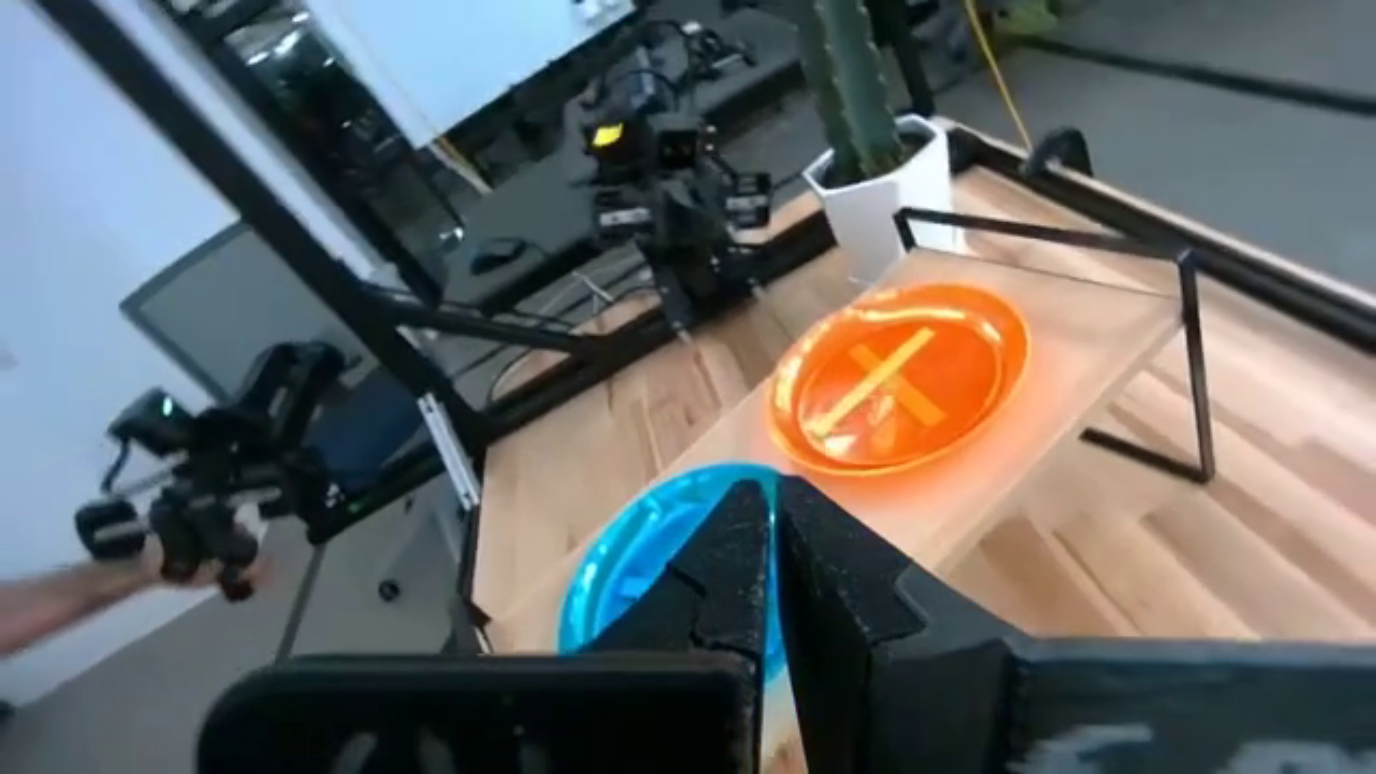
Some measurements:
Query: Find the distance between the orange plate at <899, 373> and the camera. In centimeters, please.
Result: ~42.8 centimeters
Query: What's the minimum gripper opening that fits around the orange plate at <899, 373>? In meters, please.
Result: ~0.159 meters
